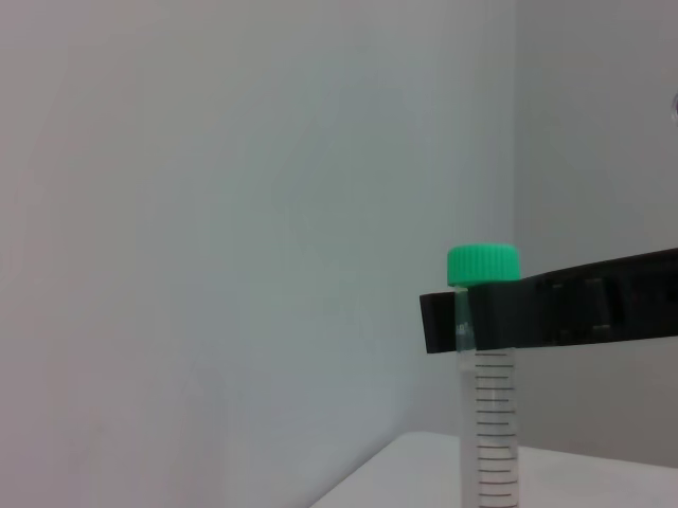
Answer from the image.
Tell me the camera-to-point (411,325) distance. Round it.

23 inches

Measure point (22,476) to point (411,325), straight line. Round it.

15 inches

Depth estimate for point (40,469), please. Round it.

11 inches

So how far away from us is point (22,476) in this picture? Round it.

11 inches

